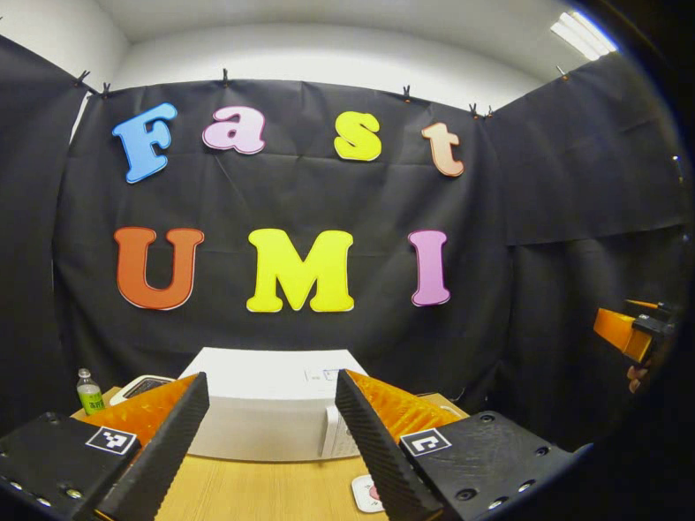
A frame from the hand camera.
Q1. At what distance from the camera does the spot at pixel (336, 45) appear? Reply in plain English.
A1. I'd estimate 106.2 cm.

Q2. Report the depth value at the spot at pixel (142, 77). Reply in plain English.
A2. About 100.8 cm from the camera.

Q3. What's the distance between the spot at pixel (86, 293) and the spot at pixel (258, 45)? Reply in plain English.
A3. Approximately 174.4 cm.

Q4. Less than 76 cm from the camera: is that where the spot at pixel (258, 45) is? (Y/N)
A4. N

